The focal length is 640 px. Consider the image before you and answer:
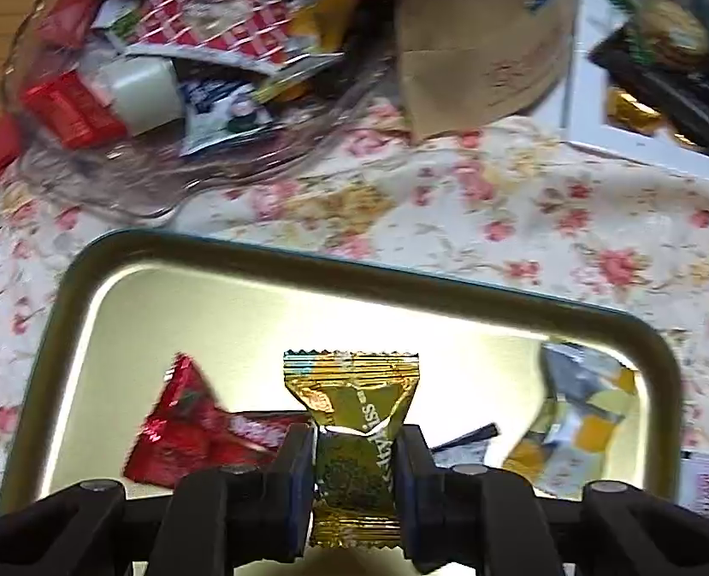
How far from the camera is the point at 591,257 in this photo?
0.330 metres

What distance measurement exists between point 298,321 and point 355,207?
0.217 ft

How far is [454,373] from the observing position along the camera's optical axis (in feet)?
0.999

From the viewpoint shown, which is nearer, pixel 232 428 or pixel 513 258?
pixel 232 428

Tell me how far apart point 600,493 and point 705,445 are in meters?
0.249

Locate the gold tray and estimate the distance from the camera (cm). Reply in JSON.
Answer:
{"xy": [215, 290], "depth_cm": 32.1}

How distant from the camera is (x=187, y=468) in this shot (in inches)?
10.66

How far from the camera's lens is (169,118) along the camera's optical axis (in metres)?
0.342

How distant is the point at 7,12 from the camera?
85.6cm

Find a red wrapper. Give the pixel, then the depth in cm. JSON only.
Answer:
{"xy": [194, 427], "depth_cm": 27.1}

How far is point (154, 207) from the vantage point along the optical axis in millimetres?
309

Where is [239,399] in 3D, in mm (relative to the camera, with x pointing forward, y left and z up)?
(302, 55, -54)

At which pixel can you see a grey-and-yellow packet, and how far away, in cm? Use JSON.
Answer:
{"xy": [579, 419], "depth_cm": 28.2}

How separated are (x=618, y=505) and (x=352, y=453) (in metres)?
0.067

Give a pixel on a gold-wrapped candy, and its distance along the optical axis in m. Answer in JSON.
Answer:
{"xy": [352, 419], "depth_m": 0.146}

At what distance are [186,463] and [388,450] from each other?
0.160 metres

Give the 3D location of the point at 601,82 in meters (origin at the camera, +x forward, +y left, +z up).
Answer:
(0.360, -0.153, 0.127)

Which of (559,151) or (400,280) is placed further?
(559,151)

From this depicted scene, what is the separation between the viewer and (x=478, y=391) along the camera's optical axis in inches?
11.86

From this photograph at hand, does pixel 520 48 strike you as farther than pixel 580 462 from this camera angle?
Yes

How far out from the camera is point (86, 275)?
31.2 cm
